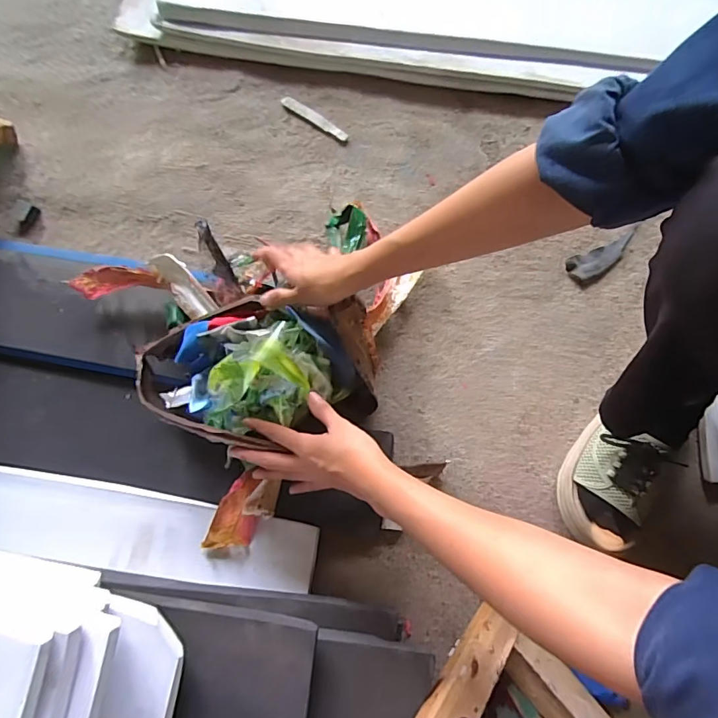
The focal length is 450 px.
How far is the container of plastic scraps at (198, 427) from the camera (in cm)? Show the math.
Endpoints: (253, 293), (253, 449)
True size ~ 16.1 cm
Size in the image = 449 - 293 = 156 px
Depth = focal length * true size / size in the image = 450 * 16.1 / 156 = 46.4 cm
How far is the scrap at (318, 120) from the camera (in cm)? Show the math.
Endpoints: (280, 98), (348, 140)
True size ~ 11.6 cm
Size in the image = sqrt((348 - 280)**2 + (140 - 98)**2) = 80 px
Depth = focal length * true size / size in the image = 450 * 11.6 / 80 = 65.2 cm
